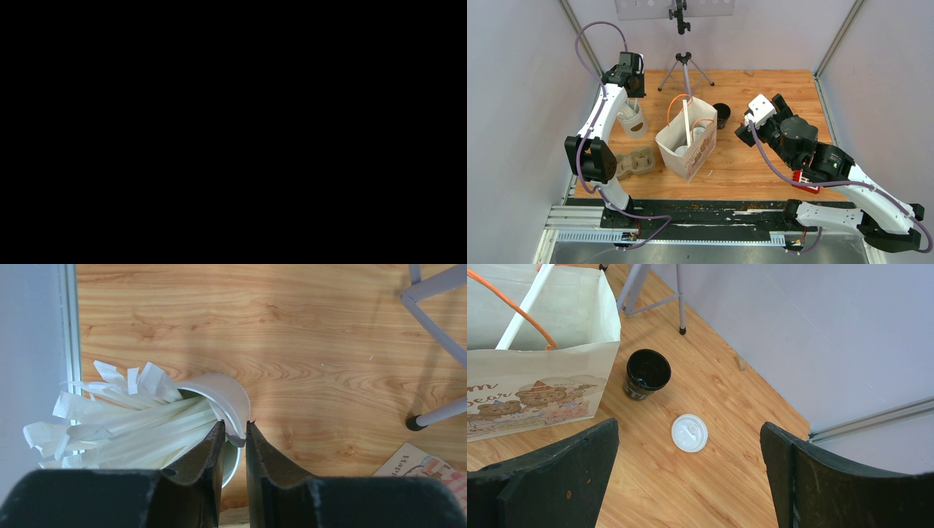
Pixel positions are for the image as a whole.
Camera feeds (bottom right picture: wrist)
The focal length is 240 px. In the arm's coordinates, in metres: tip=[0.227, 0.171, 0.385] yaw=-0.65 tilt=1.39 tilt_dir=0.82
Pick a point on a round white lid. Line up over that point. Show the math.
Round white lid: pixel (690, 433)
Going straight down, the gripper lands at: (599, 486)
Offset right in the picture ≈ 0.184 m
Offset up in the picture ≈ 0.132 m
Picture right, in the arm's axes = (cos(yaw), sin(yaw)) = (cos(-0.65), sin(-0.65)) = (0.796, -0.605)
Picture up, in the arm's axes = (-sin(yaw), cos(yaw)) = (0.605, 0.796)
Move = offset right × picture right + offset up × picture up = 0.184 × (0.796, -0.605) + 0.132 × (0.605, 0.796) = (0.226, -0.006) m
Target = tip + move = (0.227, 0.171) + (0.226, -0.006) = (0.453, 0.165) m
Distance to move = √(0.226² + (-0.006)²) = 0.226 m
Lined up before moving (within 0.02 m)? 0.226 ≥ 0.02, so no
